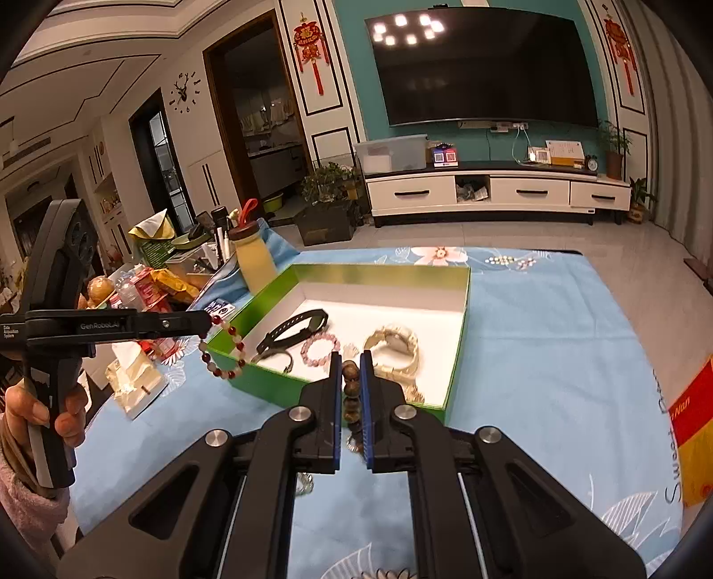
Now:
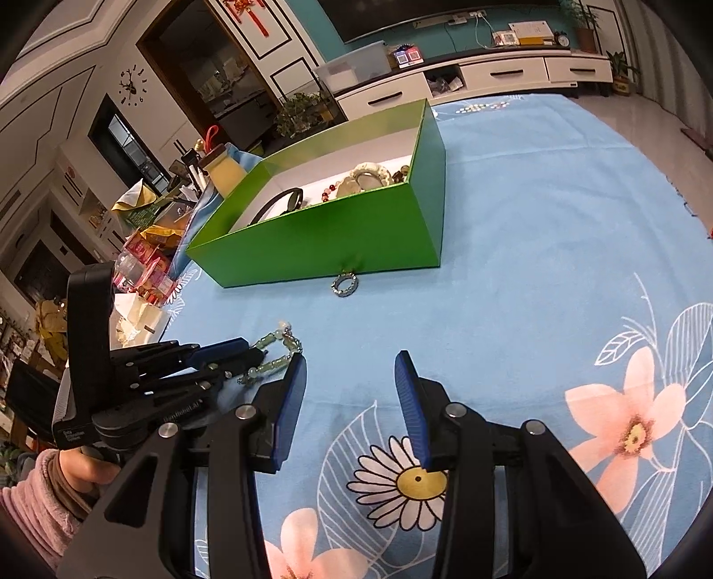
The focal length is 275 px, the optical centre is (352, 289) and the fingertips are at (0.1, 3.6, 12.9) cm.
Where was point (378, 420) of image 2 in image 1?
[370, 557]
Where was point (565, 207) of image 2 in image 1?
[556, 408]
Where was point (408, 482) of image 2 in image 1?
out of view
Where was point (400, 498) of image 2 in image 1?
out of view
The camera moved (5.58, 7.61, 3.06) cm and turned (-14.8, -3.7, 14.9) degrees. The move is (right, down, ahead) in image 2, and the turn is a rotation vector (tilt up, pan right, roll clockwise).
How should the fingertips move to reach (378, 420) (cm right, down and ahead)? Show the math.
In image 1: (370, 557)
Lens distortion: too large to triangulate
Estimated depth: about 14.4 cm
Right of the camera: about 1.4 cm
Down from the camera: about 7.5 cm
From the fingertips = (right, down, depth) - fingertips = (1.4, 7.5, 14.4) - (0.1, 3.6, 12.9) = (1.3, 3.9, 1.5) cm
Between the fingers? no
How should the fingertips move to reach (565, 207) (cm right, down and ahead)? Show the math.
In image 1: (556, 408)
Lens distortion: too large to triangulate
Estimated depth: about 16.8 cm
Right of the camera: about 17.5 cm
Down from the camera: about -6.8 cm
From the fingertips = (right, down, depth) - fingertips = (17.5, -6.8, 16.8) - (0.1, 3.6, 12.9) = (17.4, -10.4, 3.9) cm
Between the fingers? no
